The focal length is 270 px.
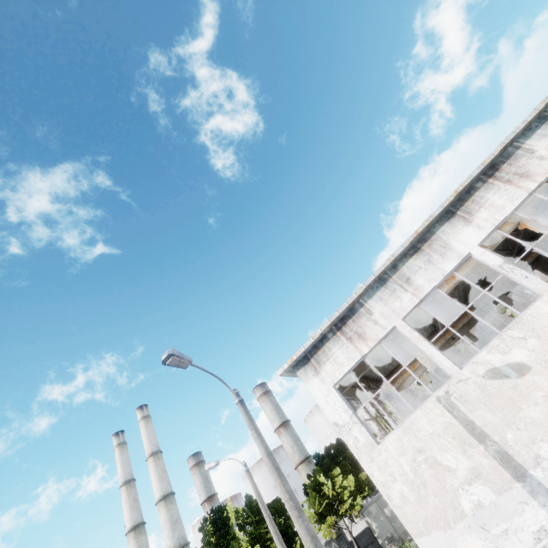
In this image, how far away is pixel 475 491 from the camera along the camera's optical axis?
334 inches

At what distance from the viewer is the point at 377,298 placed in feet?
39.9

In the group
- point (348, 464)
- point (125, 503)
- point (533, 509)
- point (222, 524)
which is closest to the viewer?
point (533, 509)

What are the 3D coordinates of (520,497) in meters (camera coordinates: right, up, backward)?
(7.17, -6.52, -7.98)

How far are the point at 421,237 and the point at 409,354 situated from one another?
1881 centimetres

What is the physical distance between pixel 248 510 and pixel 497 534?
21.3 metres

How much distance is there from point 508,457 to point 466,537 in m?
2.70

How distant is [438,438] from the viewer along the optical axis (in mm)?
9391

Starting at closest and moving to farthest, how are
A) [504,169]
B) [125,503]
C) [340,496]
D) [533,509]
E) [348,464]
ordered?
[533,509] < [504,169] < [340,496] < [348,464] < [125,503]

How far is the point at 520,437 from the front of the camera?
330 inches

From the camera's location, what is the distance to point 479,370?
31.0ft

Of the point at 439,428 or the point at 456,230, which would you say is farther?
the point at 456,230

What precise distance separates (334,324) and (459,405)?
5.34 metres

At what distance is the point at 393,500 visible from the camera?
9.45 metres

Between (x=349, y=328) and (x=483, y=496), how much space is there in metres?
6.59

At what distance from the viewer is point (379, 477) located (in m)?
9.88

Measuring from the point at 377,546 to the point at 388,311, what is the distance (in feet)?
97.3

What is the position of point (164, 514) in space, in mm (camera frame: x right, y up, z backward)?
(-14829, -32625, -37219)

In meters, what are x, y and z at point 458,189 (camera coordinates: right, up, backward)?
(7.74, 3.54, -11.50)

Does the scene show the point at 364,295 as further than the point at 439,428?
Yes

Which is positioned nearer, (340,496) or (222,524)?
(222,524)

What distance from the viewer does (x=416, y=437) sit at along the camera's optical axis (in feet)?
31.9

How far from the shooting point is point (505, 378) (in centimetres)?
902
